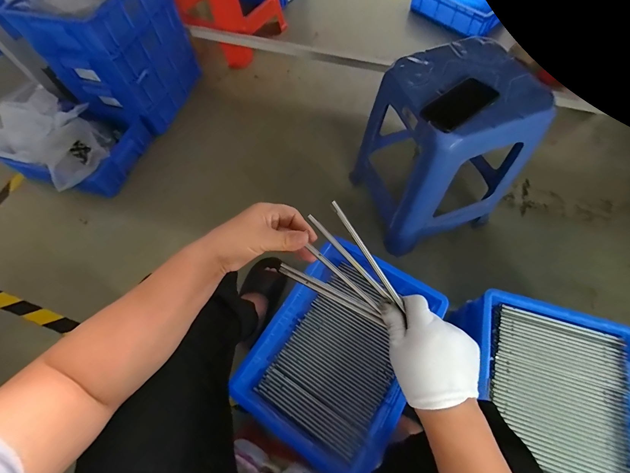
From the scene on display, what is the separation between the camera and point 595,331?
0.637 meters

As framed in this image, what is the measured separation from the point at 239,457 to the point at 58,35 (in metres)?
1.223

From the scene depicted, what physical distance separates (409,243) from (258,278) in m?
0.459

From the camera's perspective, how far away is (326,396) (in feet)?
2.182

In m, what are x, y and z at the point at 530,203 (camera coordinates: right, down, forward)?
(0.754, -0.115, 1.030)

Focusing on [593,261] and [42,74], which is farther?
[42,74]

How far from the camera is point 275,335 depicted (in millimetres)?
718

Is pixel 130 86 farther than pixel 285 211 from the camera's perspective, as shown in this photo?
Yes

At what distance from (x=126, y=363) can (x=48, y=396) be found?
61mm

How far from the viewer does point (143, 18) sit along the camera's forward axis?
1.057 metres

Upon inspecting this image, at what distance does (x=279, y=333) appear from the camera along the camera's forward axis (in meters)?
0.716

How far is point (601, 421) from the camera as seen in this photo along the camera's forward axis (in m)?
0.585

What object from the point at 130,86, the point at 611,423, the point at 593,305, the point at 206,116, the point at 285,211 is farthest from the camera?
the point at 206,116

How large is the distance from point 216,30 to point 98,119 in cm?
59.6

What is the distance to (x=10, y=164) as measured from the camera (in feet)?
3.383

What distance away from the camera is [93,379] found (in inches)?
11.35

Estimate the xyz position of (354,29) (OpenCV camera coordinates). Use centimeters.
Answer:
(19.7, -103.2, 147.0)

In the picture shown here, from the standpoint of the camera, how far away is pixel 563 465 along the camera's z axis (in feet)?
1.848

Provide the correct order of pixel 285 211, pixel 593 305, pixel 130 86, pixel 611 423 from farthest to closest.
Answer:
pixel 130 86, pixel 593 305, pixel 611 423, pixel 285 211

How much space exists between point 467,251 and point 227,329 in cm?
92.7

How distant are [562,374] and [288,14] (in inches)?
71.76

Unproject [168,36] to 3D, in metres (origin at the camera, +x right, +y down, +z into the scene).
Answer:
(-0.578, -0.786, 1.158)
